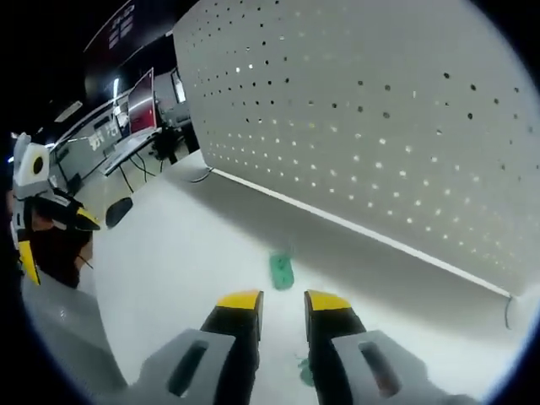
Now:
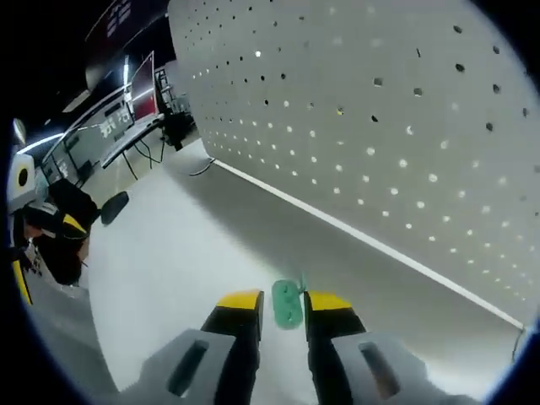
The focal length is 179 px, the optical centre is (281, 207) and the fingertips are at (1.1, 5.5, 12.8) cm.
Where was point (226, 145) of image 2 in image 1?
[225, 155]
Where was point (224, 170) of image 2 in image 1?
[222, 177]
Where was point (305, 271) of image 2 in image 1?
[303, 260]
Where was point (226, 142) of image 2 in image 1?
[225, 152]
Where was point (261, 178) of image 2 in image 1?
[255, 181]
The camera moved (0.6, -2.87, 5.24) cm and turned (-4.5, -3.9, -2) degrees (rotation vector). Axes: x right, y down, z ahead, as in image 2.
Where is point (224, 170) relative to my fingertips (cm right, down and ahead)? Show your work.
In image 1: (222, 177)
Lens distortion: too large to triangulate
Depth by eye ≈ 31.5 cm
Right of the camera ≈ -10.5 cm
Down from the camera ≈ -6.7 cm
Offset = (right, down, depth) − fingertips = (-10.5, -6.7, 31.5) − (1.1, 5.5, 12.8) = (-11.6, -12.2, 18.7) cm
Would closing now pinch that exact spot? no
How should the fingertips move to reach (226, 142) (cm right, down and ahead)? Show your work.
In image 1: (225, 152)
Lens distortion: small
Without the rotation = (225, 152) rotated by (4.5, 3.9, 2) degrees = (239, 136)
Parallax in x = 239 − 226 = 13 px
Pixels from centre = 239 − 281 = -42 px
Depth = (focal length × move right − pixels from centre × move ahead) ÷ parallax = (179 × 0.6 − (-42) × 5.24) ÷ 13 = (107.4 − (-220.08)) ÷ 13 = 327.48 ÷ 13 = 25.2 cm
Right of the camera ≈ -8.4 cm
Down from the camera ≈ -10.0 cm
Offset = (right, down, depth) − fingertips = (-8.4, -10.0, 25.2) − (1.1, 5.5, 12.8) = (-9.5, -15.5, 12.4) cm
Would closing now pinch that exact spot? no
